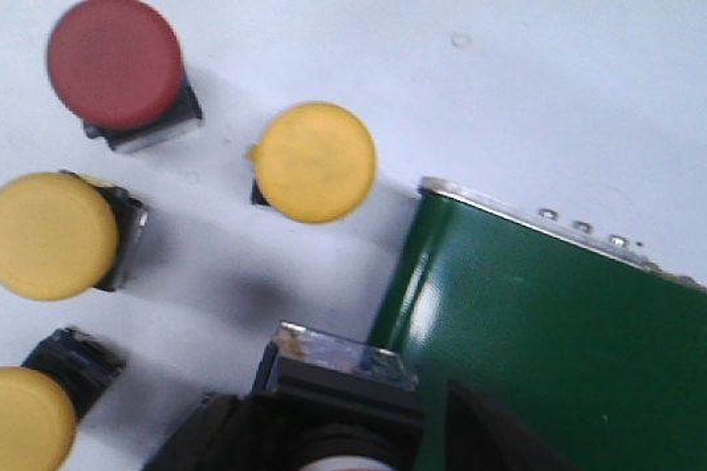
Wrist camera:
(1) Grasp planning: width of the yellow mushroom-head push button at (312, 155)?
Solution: The true width of the yellow mushroom-head push button at (312, 155) is 3.8 centimetres.
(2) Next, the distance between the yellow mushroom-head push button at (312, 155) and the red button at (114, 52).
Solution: The straight-line distance between the yellow mushroom-head push button at (312, 155) and the red button at (114, 52) is 6.4 centimetres.
